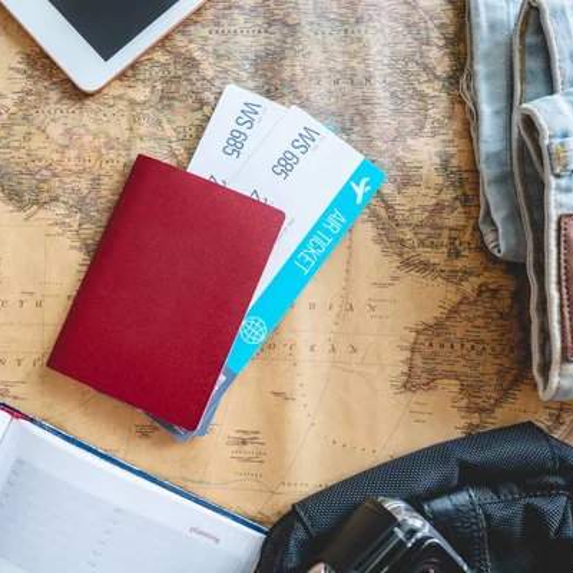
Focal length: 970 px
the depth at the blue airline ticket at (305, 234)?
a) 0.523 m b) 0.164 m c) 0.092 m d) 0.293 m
a
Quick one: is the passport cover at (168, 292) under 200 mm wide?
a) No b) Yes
b
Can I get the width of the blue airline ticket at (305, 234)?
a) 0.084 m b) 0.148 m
a
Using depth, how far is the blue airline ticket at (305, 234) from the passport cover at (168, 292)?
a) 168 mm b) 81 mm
b
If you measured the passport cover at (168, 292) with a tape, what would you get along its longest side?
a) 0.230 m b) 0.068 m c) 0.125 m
c
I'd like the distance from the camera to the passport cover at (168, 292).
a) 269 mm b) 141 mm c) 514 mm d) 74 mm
c
